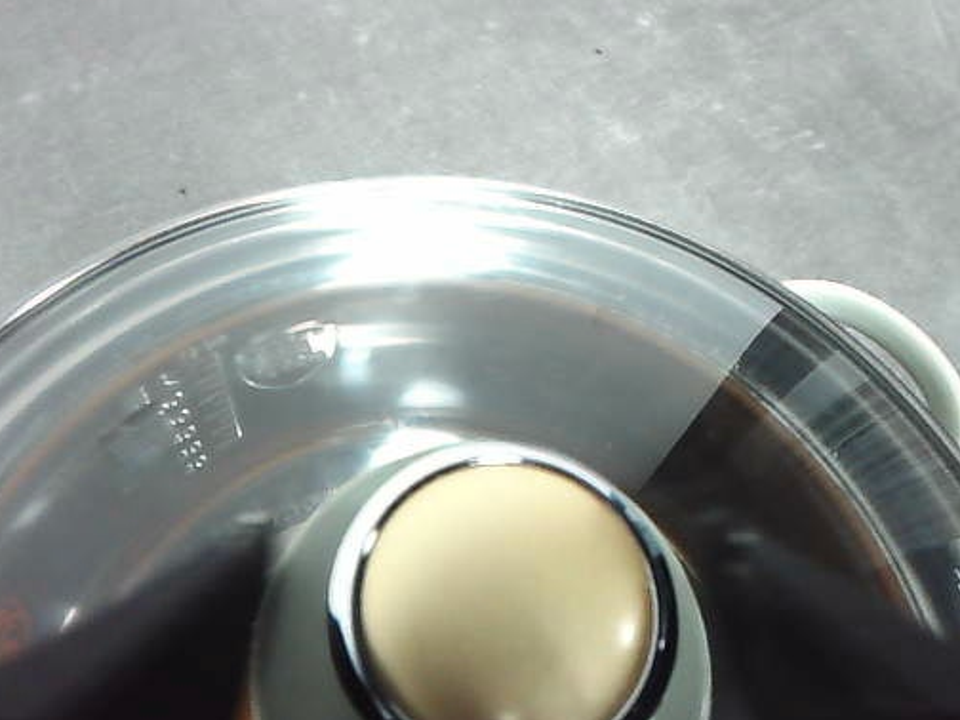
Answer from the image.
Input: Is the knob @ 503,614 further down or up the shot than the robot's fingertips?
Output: down
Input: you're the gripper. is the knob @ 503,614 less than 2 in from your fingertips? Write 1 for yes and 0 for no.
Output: 1
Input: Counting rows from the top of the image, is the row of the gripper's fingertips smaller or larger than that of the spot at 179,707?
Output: smaller
